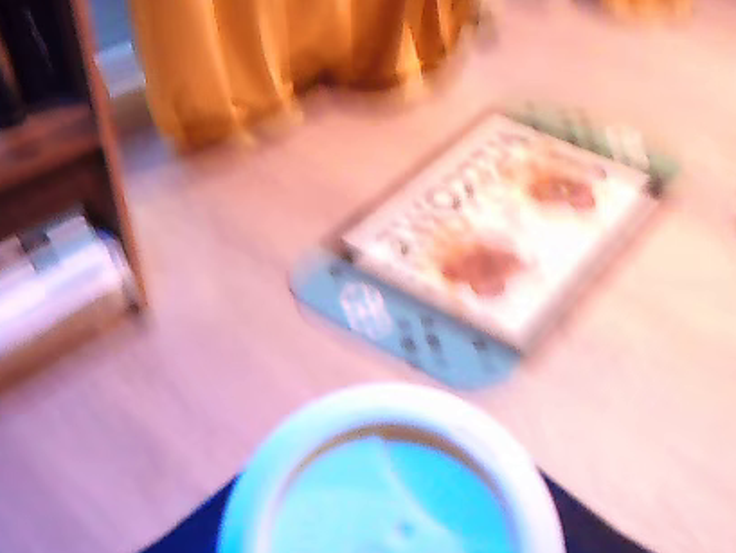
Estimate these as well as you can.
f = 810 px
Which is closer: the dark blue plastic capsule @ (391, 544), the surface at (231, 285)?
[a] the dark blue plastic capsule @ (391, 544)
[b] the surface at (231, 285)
a
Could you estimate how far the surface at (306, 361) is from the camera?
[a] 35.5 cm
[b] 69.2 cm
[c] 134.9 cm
c
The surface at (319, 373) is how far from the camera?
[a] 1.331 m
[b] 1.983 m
a
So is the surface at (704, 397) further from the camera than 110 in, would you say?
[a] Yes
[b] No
b
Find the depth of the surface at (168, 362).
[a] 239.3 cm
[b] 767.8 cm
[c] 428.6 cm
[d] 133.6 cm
d
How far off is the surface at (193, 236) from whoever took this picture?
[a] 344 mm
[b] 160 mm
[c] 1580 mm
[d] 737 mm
c
